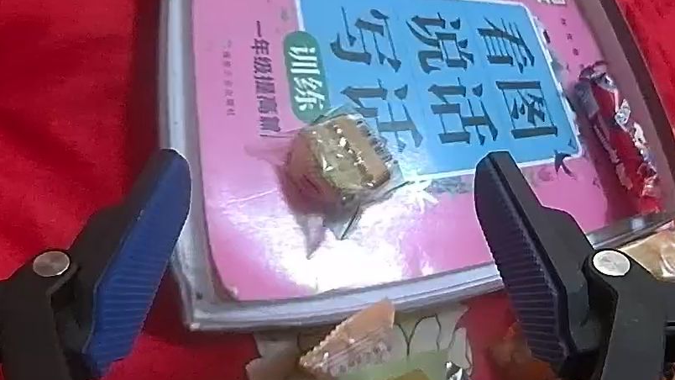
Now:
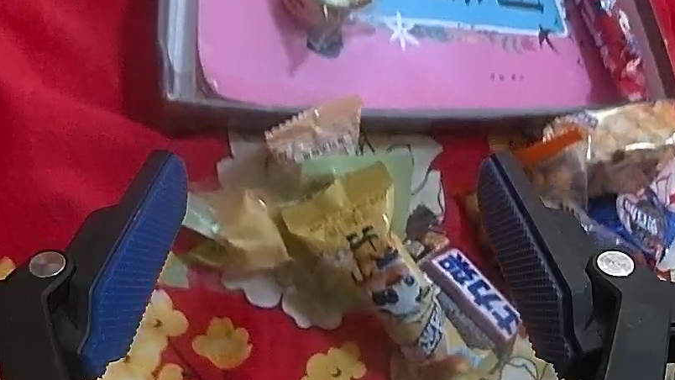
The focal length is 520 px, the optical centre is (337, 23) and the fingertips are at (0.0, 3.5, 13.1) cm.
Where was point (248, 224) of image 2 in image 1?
out of view
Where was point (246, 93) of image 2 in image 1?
[268, 294]
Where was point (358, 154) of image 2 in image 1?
[393, 352]
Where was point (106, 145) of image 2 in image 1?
[130, 367]
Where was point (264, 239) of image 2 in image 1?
out of view
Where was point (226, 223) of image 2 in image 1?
out of view
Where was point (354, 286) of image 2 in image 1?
out of view
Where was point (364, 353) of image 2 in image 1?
out of view
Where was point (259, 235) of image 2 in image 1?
out of view
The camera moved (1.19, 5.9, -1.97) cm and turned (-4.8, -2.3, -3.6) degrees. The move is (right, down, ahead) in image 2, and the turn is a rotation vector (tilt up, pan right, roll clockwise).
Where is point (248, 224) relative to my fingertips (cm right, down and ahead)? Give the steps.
Match in image 1: out of view, so can't triangulate
Estimated depth ~ 17.3 cm
Right of the camera ~ -3.2 cm
Down from the camera ~ 7.1 cm
Offset = (right, down, depth) - fingertips = (-3.2, 7.1, 17.3) - (0.0, 3.5, 13.1) = (-3.2, 3.6, 4.2) cm
If I closed now, would that point be between the fingertips? no
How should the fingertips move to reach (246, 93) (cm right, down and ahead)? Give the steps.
Match in image 1: (268, 294)
Lens distortion: too large to triangulate
Estimated depth ~ 21.6 cm
Right of the camera ~ -3.9 cm
Down from the camera ~ 3.0 cm
Offset = (right, down, depth) - fingertips = (-3.9, 3.0, 21.6) - (0.0, 3.5, 13.1) = (-3.9, -0.5, 8.5) cm
If I closed now, would that point be between the fingertips? no
